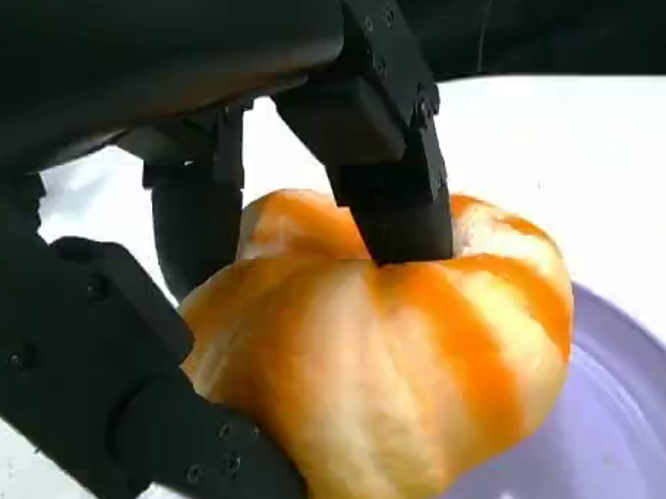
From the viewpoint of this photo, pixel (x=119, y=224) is 33.6cm away.
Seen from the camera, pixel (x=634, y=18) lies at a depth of 59.7cm.
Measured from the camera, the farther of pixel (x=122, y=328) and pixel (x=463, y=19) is pixel (x=463, y=19).
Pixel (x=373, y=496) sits 11.9cm from the camera.
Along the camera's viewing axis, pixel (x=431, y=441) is 11.8cm out.
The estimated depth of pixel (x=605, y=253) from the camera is 31.5cm.
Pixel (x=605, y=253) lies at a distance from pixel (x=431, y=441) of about 24.0cm.
